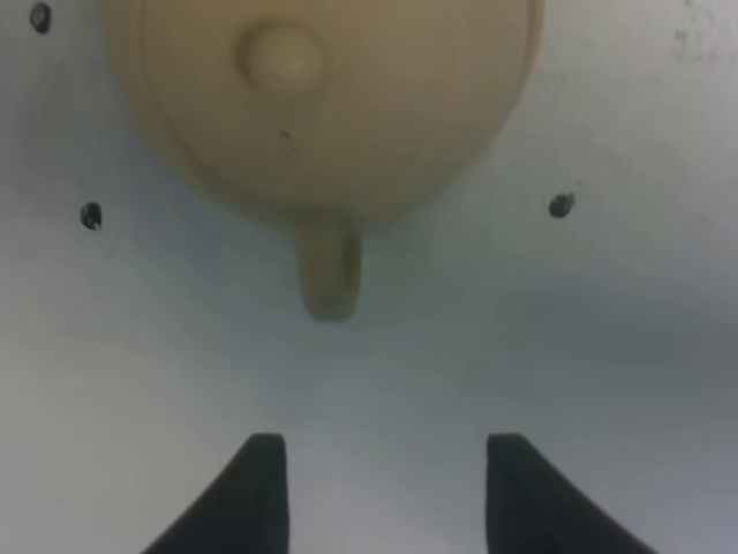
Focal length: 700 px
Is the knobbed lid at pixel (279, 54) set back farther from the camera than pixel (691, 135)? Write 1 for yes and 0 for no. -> 0
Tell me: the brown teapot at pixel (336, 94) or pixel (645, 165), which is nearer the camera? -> the brown teapot at pixel (336, 94)
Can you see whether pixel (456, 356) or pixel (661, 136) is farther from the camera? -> pixel (456, 356)
